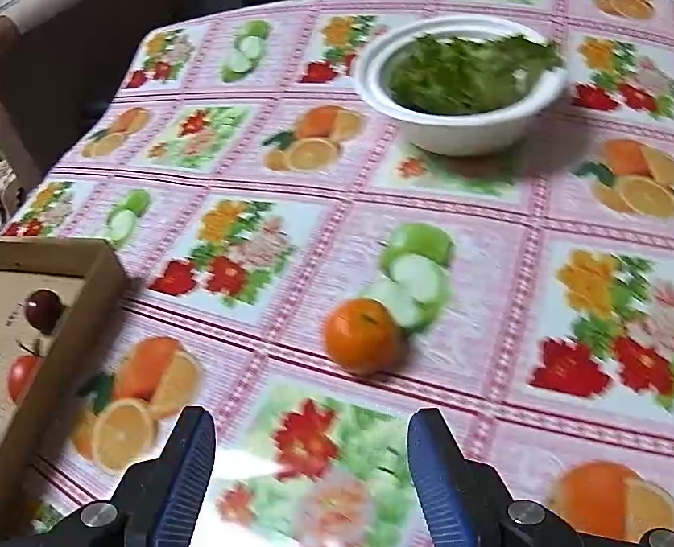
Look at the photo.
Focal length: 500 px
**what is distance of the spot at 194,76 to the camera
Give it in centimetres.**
Estimated at 49.4 cm.

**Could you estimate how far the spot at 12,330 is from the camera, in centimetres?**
Roughly 31.4 cm.

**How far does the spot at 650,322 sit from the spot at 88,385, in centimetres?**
I get 31.9 cm.

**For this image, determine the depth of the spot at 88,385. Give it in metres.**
It's 0.271 m away.

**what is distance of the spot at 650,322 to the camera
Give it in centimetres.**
The camera is 21.7 cm from the spot at 650,322.

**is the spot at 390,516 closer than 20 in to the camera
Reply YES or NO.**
YES

